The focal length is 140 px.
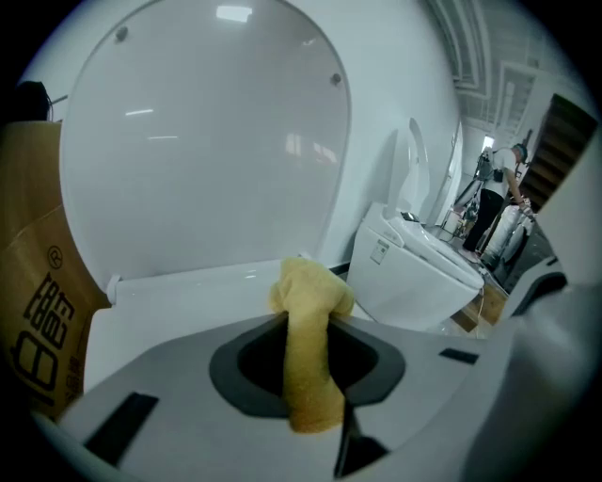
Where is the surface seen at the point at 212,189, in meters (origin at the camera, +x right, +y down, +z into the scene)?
(-0.094, -0.055, 0.130)

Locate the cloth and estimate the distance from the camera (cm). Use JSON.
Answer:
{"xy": [306, 310], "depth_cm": 9.4}

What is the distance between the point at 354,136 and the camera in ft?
1.474

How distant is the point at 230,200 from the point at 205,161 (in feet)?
0.163

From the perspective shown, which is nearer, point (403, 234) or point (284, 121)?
point (284, 121)

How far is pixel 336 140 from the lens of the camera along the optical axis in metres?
0.176

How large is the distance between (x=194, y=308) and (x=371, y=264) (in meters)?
0.680

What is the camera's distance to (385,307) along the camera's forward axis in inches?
23.82

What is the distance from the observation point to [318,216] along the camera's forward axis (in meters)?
0.220

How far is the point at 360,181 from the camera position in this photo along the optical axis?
59.6cm

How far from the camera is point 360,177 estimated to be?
1.916ft

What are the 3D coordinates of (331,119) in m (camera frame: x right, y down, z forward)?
(0.042, -0.169, 0.157)

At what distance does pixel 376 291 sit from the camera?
632 mm

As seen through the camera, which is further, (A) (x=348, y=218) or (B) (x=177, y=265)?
(A) (x=348, y=218)

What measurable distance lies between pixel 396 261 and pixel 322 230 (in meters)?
0.471

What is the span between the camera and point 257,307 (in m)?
0.160

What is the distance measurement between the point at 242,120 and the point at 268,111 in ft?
0.102
